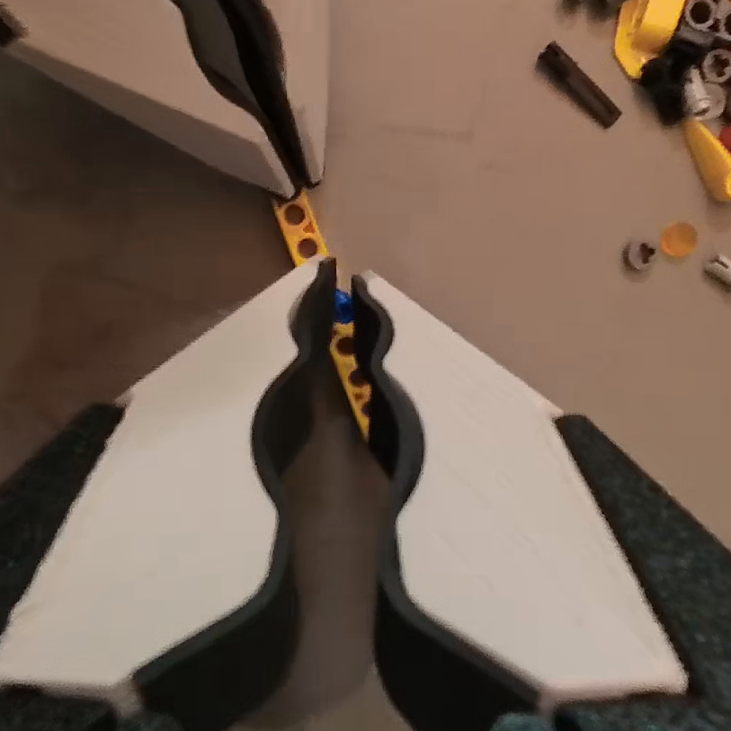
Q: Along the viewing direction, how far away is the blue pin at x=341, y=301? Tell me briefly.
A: From the viewpoint of this photo, the blue pin at x=341, y=301 is 12.6cm away.
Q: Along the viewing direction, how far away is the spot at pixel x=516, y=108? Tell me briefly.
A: From the viewpoint of this photo, the spot at pixel x=516, y=108 is 16.7cm away.
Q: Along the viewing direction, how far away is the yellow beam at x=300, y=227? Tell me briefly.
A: From the viewpoint of this photo, the yellow beam at x=300, y=227 is 16.0cm away.
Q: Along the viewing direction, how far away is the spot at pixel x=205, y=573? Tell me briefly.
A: From the viewpoint of this photo, the spot at pixel x=205, y=573 is 7.4cm away.
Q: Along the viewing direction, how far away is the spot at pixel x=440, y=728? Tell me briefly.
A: From the viewpoint of this photo, the spot at pixel x=440, y=728 is 7.9cm away.
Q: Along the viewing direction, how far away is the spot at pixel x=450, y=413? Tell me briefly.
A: From the viewpoint of this photo, the spot at pixel x=450, y=413 is 9.6cm away.
